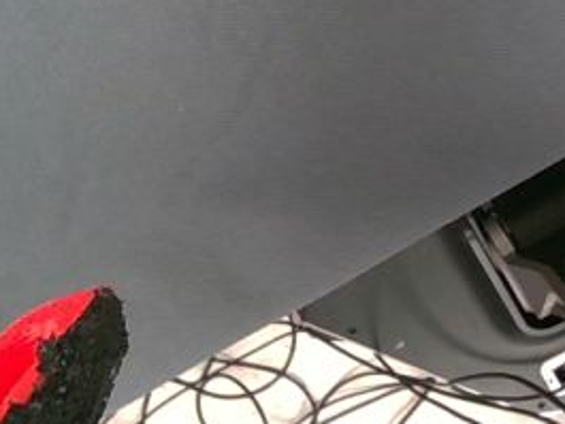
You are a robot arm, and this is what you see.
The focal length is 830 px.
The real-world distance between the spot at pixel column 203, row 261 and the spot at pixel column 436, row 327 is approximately 0.75 m.
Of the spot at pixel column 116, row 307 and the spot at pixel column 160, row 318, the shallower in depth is the spot at pixel column 116, row 307.
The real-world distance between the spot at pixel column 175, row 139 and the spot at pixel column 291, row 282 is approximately 0.05 m.
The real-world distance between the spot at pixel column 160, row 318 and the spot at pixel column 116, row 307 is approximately 0.15 m.
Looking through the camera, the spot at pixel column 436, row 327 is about 0.95 m away.
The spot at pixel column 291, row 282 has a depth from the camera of 0.24 m.
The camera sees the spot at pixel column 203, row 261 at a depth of 0.24 m.
